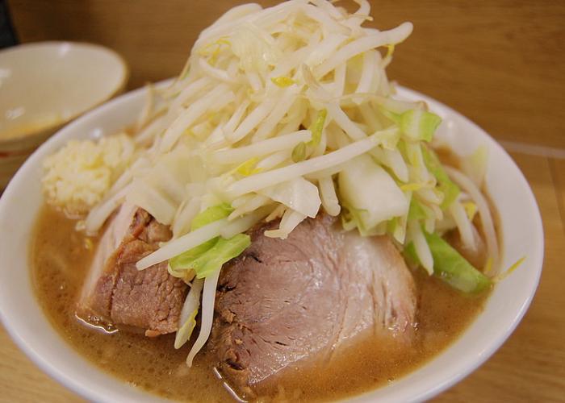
Is the sliced pork seen at (307, 300) further back in the scene than the spot at (77, 196)? Answer: nope
How far away from the viewer does the chopped cabbage seen at (370, 193) sit in millimeters? Answer: roughly 319 mm
is the spot at (264, 305) closer than 200 mm to the camera Answer: nope
What is the distance between the camera and the spot at (254, 72) in millimeters? Answer: roughly 328 mm
